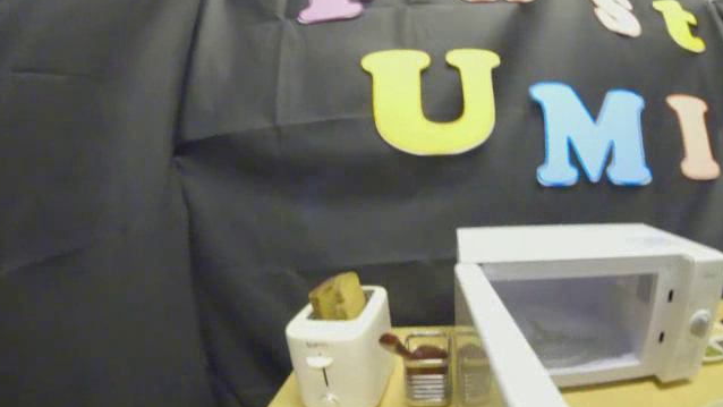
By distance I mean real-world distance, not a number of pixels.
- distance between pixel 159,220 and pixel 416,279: 0.65 m
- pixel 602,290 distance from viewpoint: 0.58 m
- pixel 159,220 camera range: 0.78 m
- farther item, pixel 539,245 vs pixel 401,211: pixel 401,211
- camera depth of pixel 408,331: 0.80 m
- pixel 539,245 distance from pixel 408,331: 0.42 m
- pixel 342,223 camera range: 0.86 m
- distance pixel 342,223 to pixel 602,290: 0.60 m
